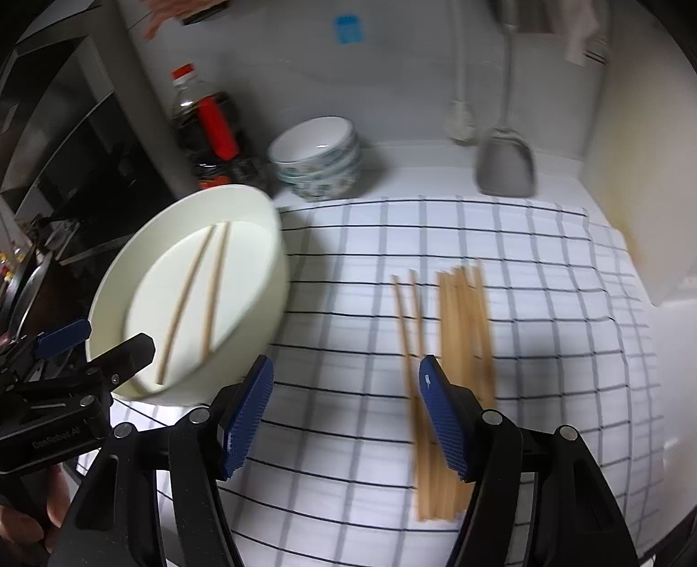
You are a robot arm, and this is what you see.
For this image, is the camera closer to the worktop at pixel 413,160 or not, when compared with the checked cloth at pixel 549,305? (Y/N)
N
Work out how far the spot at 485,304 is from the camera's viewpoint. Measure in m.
0.257
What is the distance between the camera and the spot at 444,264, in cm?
29.5
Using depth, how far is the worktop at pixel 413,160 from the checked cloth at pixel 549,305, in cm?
29.9
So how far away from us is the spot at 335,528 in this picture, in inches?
6.3
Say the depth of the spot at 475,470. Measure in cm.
5.7
